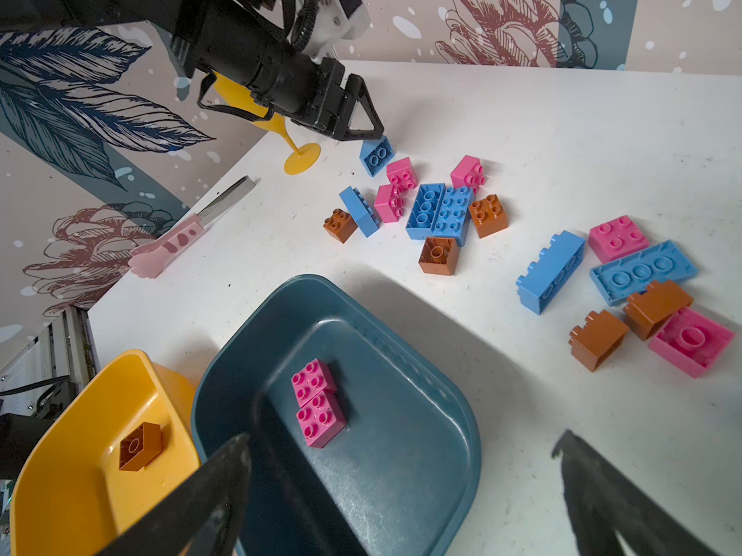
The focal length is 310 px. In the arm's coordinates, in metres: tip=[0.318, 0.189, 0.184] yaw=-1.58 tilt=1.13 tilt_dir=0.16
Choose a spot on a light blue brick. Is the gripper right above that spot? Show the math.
Light blue brick: pixel (622, 276)
Spot straight below the gripper: (470, 480)
Gap right in the picture: about 0.133 m
Gap up in the picture: about 0.131 m
Picture right, in the arm's axes = (cos(yaw), sin(yaw)) = (cos(-1.58), sin(-1.58)) = (-0.009, -1.000)
Picture up, in the arm's axes = (-sin(yaw), cos(yaw)) = (1.000, -0.009)
Move = gap right * picture right + gap up * picture up = 0.133 * (-0.009, -1.000) + 0.131 * (1.000, -0.009) = (0.130, -0.134) m
Goal = tip + move = (0.318, 0.189) + (0.130, -0.134) = (0.448, 0.055) m
Distance to move = sqrt(0.130^2 + (-0.134)^2) = 0.187 m
Lined up (within 0.02 m)? 0.187 >= 0.02, so no
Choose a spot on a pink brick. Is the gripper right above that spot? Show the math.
Pink brick: pixel (690, 342)
Spot straight below the gripper: (470, 480)
Gap right in the picture: about 0.153 m
Gap up in the picture: about 0.073 m
Picture right, in the arm's axes = (cos(yaw), sin(yaw)) = (cos(-1.58), sin(-1.58)) = (-0.009, -1.000)
Picture up, in the arm's axes = (-sin(yaw), cos(yaw)) = (1.000, -0.009)
Move = gap right * picture right + gap up * picture up = 0.153 * (-0.009, -1.000) + 0.073 * (1.000, -0.009) = (0.072, -0.154) m
Goal = tip + move = (0.318, 0.189) + (0.072, -0.154) = (0.390, 0.035) m
Distance to move = sqrt(0.072^2 + (-0.154)^2) = 0.170 m
Lined up (within 0.02 m)? 0.170 >= 0.02, so no
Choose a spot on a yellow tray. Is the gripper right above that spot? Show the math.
Yellow tray: pixel (78, 501)
Spot straight below the gripper: (470, 480)
Gap right in the picture: about -0.418 m
Gap up in the picture: about 0.001 m
Picture right, in the arm's axes = (cos(yaw), sin(yaw)) = (cos(-1.58), sin(-1.58)) = (-0.009, -1.000)
Picture up, in the arm's axes = (-sin(yaw), cos(yaw)) = (1.000, -0.009)
Move = gap right * picture right + gap up * picture up = -0.418 * (-0.009, -1.000) + 0.001 * (1.000, -0.009) = (0.005, 0.418) m
Goal = tip + move = (0.318, 0.189) + (0.005, 0.418) = (0.323, 0.607) m
Distance to move = sqrt(0.005^2 + 0.418^2) = 0.418 m
Lined up (within 0.02 m)? 0.418 >= 0.02, so no
